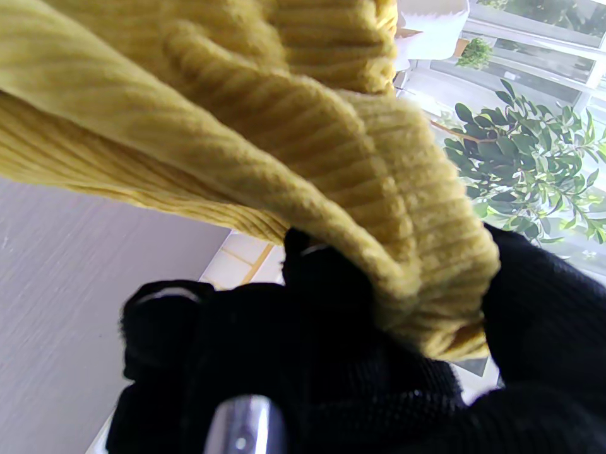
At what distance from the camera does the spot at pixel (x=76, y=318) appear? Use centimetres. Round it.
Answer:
roughly 35 cm
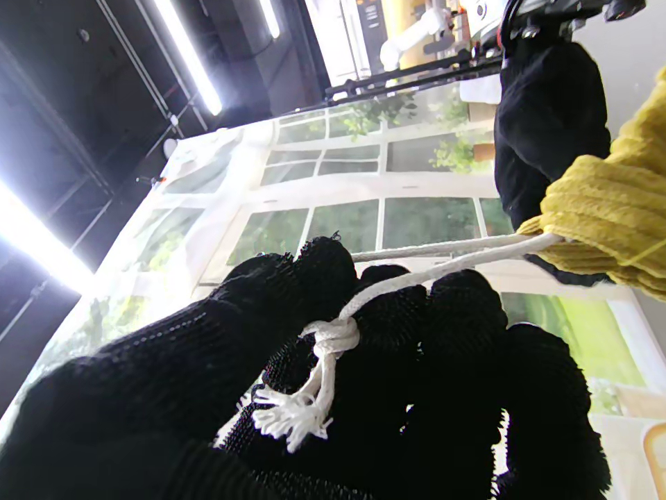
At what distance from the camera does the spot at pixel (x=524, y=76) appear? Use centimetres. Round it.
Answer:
roughly 23 cm
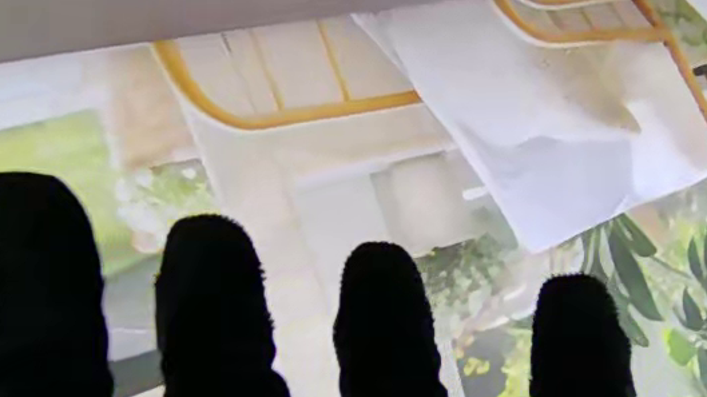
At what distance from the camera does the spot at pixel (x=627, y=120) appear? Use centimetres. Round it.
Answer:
roughly 65 cm
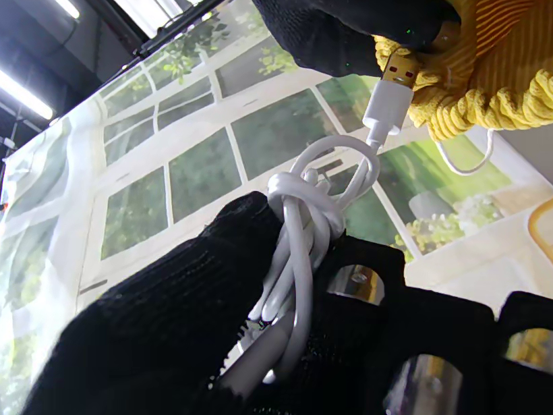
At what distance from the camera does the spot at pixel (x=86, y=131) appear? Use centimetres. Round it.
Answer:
roughly 99 cm
